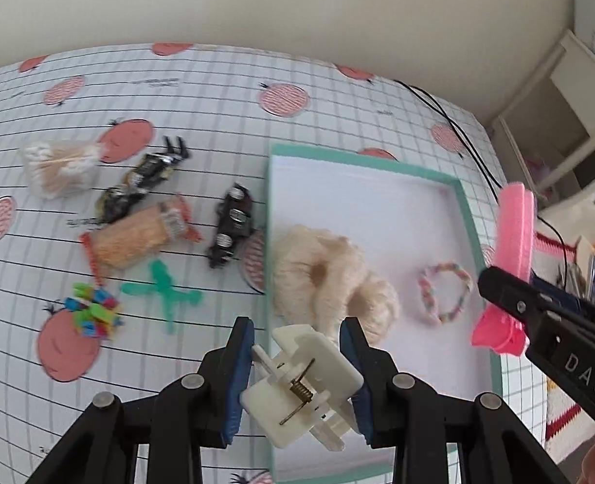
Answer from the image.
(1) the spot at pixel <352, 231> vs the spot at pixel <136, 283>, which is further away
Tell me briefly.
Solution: the spot at pixel <352, 231>
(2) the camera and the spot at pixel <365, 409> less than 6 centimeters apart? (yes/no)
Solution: No.
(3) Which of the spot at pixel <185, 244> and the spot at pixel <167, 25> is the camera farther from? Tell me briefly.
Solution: The spot at pixel <167, 25> is further away.
